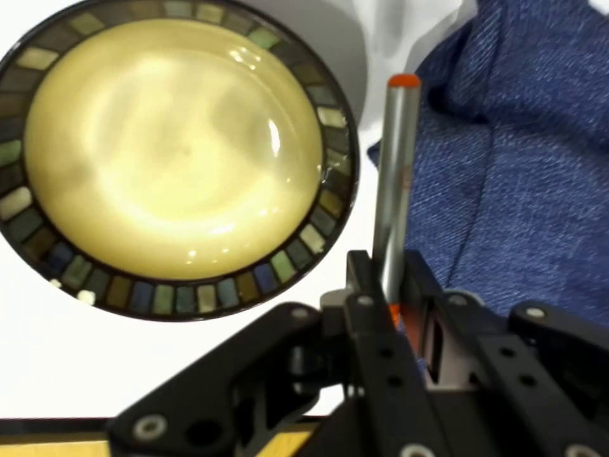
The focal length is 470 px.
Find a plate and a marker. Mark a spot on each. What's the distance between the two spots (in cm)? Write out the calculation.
Plate: at (174, 146), depth ≈ 29.3 cm
Marker: at (398, 172), depth ≈ 15.3 cm
Gap in the image plane ≈ 11.6 cm
Depth gap = 29.3 − 15.3 = 14.0 cm
Total distance = √(gap in the image plane² + depth gap²) = √(11.6² + 14.0²) = 18.2 cm
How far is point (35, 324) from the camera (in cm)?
35.5
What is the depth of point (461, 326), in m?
0.113
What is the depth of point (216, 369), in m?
0.099
